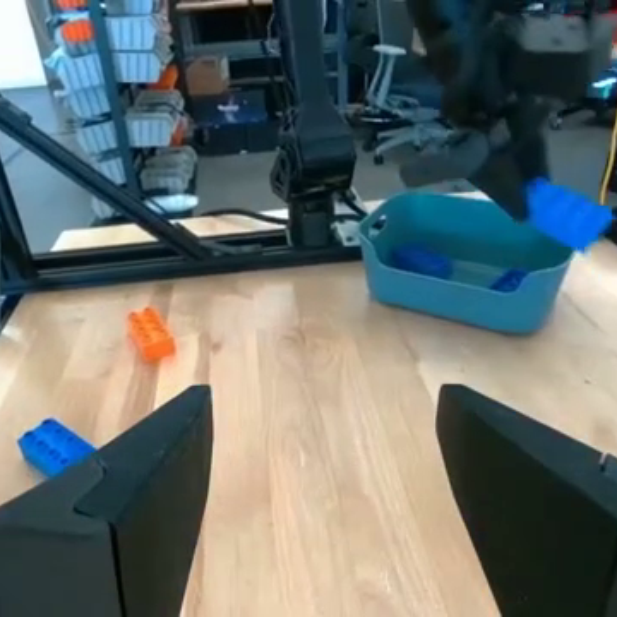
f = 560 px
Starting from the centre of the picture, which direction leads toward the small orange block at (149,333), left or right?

Left.

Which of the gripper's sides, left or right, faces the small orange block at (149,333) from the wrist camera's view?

Left.

